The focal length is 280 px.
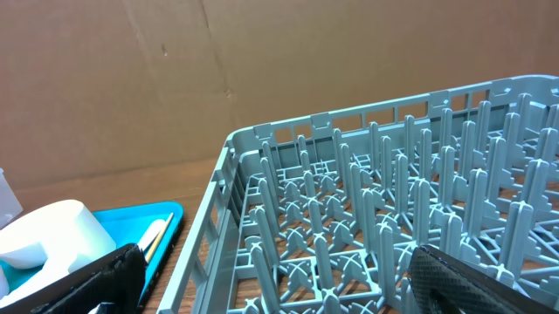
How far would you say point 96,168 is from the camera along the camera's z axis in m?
0.693

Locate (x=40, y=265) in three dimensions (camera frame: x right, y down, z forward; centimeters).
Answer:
(-34.2, 16.0, 40.7)

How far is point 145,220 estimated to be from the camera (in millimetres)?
455

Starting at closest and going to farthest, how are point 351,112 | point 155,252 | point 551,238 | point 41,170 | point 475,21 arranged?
point 551,238, point 155,252, point 351,112, point 475,21, point 41,170

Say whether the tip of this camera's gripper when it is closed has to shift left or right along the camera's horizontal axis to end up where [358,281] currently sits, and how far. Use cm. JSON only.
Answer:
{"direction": "right", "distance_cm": 8.0}

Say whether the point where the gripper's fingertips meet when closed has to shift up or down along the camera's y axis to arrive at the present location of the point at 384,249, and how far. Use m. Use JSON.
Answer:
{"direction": "down", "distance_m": 0.043}

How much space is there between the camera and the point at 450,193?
1.090 feet

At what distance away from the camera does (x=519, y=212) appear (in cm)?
23.6

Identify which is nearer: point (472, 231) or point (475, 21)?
point (472, 231)

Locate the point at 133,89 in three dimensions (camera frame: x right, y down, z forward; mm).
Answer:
(-304, -141, 599)

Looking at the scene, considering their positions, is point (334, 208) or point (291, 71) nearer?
point (334, 208)

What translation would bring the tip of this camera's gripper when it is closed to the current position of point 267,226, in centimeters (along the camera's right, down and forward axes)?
(-0.9, 3.9, 20.2)

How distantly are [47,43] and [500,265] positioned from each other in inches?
31.68

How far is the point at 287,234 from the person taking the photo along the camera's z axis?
341 mm

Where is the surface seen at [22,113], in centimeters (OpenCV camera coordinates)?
(-58.2, -9.6, 64.3)

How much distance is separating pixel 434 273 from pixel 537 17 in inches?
25.45

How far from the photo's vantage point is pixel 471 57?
1.736 ft

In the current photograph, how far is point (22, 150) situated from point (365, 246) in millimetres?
821

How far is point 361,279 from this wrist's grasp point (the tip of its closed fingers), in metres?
0.215

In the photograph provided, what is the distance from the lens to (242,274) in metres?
0.313

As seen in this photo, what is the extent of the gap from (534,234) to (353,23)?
1.367 feet

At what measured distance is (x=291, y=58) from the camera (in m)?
0.551

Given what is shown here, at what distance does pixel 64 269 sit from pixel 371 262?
0.352 metres

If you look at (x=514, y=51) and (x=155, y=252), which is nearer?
(x=155, y=252)

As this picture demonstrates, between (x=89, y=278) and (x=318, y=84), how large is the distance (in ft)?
1.790

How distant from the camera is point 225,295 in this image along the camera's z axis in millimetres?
276

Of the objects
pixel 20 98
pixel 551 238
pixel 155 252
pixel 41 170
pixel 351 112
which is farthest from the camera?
pixel 41 170
